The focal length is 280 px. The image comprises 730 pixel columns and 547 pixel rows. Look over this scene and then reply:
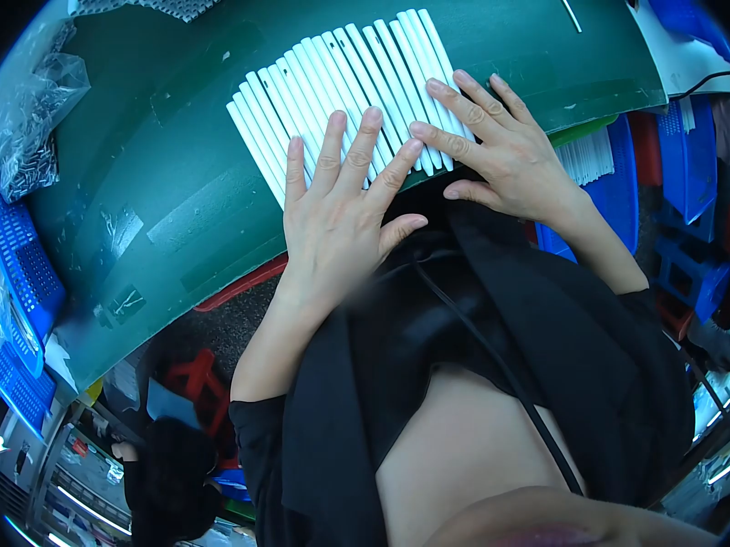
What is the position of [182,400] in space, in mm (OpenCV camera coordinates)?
(-934, 629, 1096)

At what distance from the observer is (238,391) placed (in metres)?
0.30

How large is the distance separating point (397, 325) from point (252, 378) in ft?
0.61

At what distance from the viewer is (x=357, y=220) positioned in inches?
9.11

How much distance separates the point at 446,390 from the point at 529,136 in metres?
0.23

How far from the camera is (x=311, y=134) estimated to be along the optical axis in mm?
224

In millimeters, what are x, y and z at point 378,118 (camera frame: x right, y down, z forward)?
(10, -128, 207)

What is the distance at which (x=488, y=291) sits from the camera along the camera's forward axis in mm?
203

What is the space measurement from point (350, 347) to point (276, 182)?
0.534ft

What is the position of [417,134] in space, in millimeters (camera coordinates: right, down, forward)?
(43, -119, 215)

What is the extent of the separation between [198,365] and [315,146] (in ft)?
5.54

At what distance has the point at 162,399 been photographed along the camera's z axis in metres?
1.07

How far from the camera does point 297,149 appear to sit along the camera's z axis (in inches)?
8.66

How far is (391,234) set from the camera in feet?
0.83

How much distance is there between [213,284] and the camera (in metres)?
0.30

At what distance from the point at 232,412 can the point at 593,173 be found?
862 millimetres

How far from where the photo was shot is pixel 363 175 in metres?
0.23
